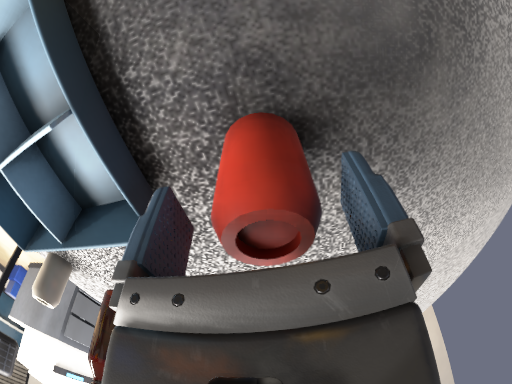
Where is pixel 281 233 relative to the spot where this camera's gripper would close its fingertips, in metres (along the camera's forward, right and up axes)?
(-0.019, 0.011, -0.019)

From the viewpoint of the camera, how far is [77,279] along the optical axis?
34.0 cm

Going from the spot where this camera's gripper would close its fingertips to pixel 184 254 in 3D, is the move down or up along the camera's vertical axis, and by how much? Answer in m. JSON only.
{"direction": "down", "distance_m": 0.035}

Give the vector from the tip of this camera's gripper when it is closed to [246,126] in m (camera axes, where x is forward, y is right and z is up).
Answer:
(0.007, -0.007, 0.042)

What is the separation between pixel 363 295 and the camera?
53mm

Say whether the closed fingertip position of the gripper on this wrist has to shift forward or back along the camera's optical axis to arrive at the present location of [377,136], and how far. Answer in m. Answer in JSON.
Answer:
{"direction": "forward", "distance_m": 0.031}

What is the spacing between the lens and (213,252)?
0.844 feet

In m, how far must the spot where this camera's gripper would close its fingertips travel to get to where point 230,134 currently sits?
0.045

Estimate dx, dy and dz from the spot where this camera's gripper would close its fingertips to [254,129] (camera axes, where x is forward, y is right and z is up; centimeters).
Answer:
(0.0, -0.2, 3.8)

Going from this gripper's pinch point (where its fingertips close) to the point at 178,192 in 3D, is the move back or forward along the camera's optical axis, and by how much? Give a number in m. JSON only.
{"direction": "forward", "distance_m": 0.065}

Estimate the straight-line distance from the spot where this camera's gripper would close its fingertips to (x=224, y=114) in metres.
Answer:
0.062

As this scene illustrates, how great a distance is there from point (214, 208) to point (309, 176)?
49mm

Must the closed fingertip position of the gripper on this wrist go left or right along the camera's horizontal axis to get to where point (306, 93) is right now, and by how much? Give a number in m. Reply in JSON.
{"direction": "right", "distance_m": 0.032}

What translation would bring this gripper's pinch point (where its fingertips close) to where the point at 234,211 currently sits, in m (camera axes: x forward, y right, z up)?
(-0.036, -0.010, -0.007)

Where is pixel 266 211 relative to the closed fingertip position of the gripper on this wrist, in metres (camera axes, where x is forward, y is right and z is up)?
(-0.040, 0.003, -0.006)

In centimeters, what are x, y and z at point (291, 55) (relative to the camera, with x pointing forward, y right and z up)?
(12.5, 2.2, 8.4)

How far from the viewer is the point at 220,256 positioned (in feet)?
0.863

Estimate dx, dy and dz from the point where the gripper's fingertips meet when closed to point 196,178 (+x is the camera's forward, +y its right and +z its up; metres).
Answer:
(0.055, -0.051, 0.013)

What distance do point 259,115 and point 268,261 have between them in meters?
0.092

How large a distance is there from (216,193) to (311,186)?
0.045 metres
